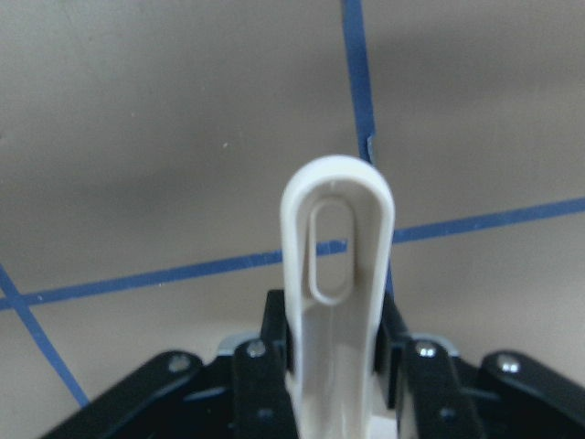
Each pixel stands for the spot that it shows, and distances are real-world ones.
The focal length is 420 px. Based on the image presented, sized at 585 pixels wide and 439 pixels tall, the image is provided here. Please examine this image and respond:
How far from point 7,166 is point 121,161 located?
66 mm

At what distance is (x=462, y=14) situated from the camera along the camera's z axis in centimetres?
20.8

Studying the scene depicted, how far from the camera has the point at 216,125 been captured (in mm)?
231

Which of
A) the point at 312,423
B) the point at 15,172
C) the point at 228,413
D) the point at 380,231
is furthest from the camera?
the point at 15,172

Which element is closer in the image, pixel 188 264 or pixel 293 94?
pixel 293 94

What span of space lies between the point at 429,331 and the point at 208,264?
157mm

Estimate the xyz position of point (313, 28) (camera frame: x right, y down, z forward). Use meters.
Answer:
(0.008, -0.095, 0.211)

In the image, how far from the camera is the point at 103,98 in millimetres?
225

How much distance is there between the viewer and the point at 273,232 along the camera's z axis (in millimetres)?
261

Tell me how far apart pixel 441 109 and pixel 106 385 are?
30.1 cm

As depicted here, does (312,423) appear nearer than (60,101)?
Yes

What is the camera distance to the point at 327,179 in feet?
0.414

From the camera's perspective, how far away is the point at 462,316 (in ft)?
0.935

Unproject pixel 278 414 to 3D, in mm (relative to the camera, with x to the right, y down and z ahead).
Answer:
(-4, 39, 85)

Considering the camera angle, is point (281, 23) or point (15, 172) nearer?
point (281, 23)

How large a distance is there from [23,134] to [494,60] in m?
0.256

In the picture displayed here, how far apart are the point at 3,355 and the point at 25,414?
6.0cm

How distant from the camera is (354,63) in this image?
21.7 centimetres

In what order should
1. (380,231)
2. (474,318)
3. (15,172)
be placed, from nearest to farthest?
(380,231)
(15,172)
(474,318)

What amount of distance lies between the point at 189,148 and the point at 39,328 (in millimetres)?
176

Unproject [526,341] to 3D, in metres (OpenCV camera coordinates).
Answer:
(0.162, 0.087, 0.297)

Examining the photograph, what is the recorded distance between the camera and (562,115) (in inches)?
8.98

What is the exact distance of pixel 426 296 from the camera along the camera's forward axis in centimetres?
27.8
